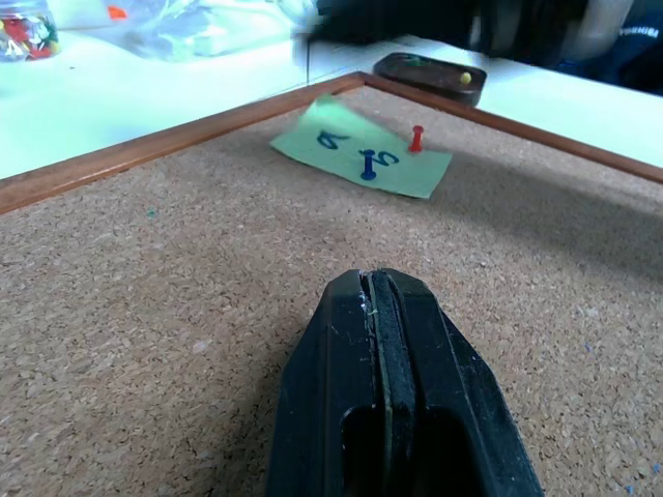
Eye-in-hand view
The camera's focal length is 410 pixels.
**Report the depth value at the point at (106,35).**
0.358 m

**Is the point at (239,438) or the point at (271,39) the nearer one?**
the point at (239,438)

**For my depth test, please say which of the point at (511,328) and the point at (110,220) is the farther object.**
the point at (110,220)

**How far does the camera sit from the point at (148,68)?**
0.304 m

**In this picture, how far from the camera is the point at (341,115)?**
0.231 m

